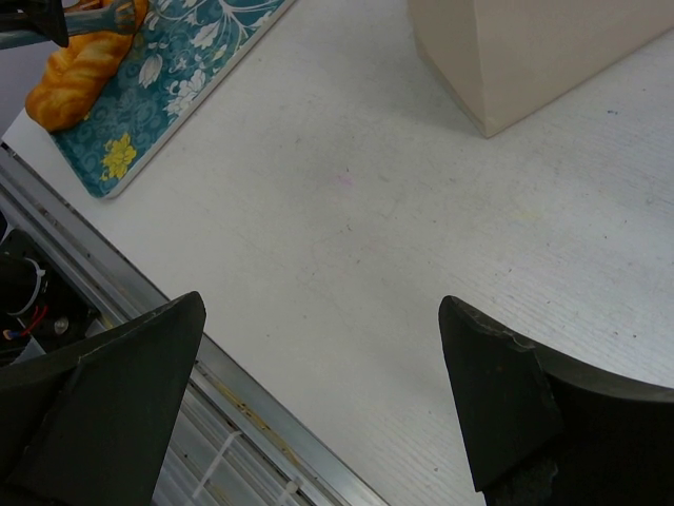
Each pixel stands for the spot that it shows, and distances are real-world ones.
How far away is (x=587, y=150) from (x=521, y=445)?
0.303m

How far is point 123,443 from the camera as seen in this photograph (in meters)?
0.096

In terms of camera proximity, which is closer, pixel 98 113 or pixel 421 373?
pixel 421 373

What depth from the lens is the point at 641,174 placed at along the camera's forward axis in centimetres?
29.8

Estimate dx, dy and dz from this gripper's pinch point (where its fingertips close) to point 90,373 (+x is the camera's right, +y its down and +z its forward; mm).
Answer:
(-44, 7, -66)

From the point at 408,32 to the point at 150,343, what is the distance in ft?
1.315

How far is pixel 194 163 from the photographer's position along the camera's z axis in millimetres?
452

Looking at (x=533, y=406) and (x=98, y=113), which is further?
(x=98, y=113)

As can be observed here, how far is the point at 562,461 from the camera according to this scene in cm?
7.0

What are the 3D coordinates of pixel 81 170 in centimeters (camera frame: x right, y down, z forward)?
(-31.8, -11.1, 50.8)

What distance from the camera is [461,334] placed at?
0.415 ft

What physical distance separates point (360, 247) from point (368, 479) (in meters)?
0.182

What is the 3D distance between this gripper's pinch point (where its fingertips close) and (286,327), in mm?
220

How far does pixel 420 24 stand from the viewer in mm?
310

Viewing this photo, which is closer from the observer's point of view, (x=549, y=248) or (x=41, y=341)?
(x=549, y=248)

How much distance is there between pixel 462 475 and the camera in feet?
0.936

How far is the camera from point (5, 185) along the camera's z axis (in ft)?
1.912

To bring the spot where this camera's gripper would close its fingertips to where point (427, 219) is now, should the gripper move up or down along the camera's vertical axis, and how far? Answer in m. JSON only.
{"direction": "up", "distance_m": 0.049}

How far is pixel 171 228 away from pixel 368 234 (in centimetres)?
21.9

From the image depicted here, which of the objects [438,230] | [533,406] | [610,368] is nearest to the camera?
[533,406]

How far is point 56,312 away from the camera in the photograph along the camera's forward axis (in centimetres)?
45.4

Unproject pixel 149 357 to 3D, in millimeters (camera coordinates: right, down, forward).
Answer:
(-50, 26, 109)

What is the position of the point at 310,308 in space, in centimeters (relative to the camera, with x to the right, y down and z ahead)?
(-2.4, 4.2, 35.9)

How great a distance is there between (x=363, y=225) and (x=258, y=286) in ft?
0.369

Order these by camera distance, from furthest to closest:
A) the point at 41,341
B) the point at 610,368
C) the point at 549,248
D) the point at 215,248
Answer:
1. the point at 41,341
2. the point at 215,248
3. the point at 549,248
4. the point at 610,368

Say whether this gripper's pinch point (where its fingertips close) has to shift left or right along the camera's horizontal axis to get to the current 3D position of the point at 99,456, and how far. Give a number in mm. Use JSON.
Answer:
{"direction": "left", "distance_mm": 44}

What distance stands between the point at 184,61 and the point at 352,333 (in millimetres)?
393
